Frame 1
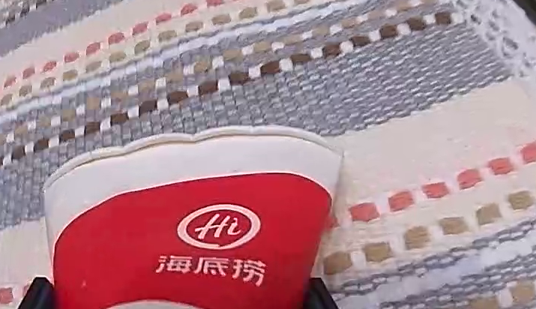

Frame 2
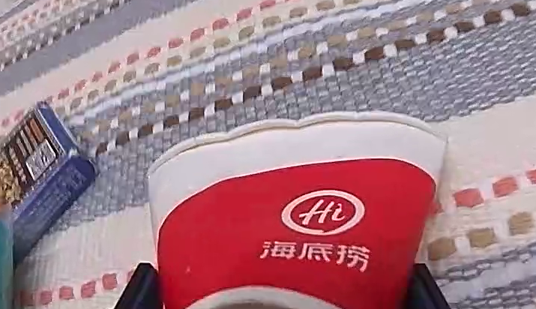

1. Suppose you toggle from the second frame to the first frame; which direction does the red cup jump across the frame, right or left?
left
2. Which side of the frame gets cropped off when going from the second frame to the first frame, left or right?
left
